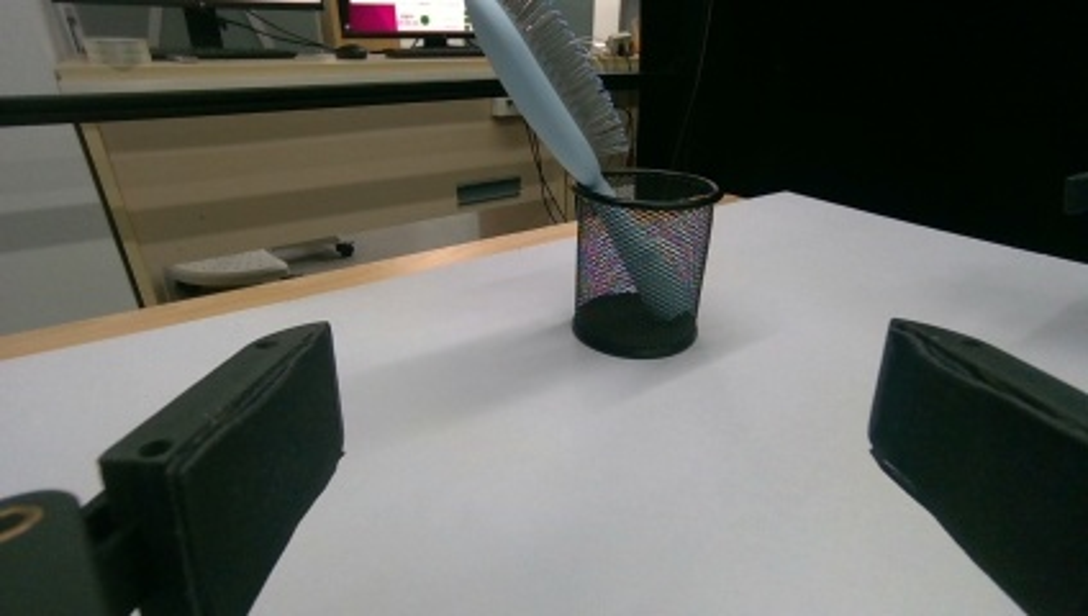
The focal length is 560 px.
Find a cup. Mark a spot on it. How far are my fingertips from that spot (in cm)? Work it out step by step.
Where the fingertips would meet: pixel (592, 345), depth ≈ 11.4 cm
Cup: pixel (645, 224), depth ≈ 30.6 cm
Forward = object depth - fingertip depth = 30.6 - 11.4 = 19.2 cm
Right of the fingertips ≈ 4.5 cm
Down from the fingertips ≈ -5.3 cm
Distance = sqrt(forward^2 + right^2 + down^2) = sqrt(19.2^2 + 4.5^2 + (-5.3)^2) = 20.4 cm
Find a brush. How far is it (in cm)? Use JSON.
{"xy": [550, 78], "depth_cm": 27.4}
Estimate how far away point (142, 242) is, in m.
1.237
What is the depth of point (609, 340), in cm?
34.6
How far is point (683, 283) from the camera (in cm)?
33.2
